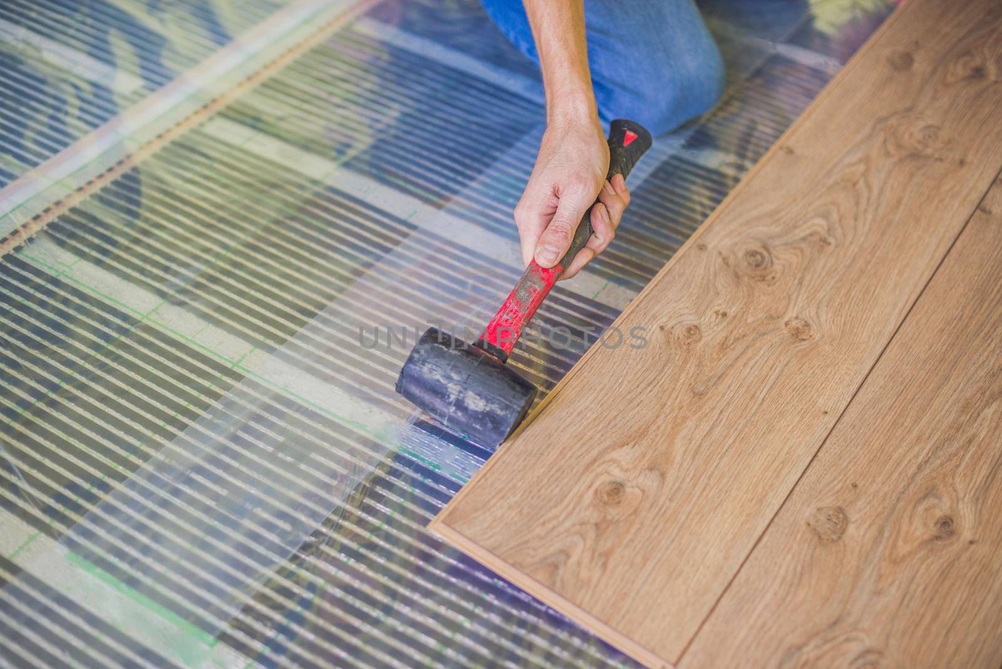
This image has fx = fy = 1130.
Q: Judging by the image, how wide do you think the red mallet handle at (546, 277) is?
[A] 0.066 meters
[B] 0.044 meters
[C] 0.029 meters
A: [C]
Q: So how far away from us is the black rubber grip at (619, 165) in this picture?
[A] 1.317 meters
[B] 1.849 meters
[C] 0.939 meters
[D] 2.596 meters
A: [C]
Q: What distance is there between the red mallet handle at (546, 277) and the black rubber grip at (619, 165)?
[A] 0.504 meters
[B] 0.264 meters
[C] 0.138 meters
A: [C]
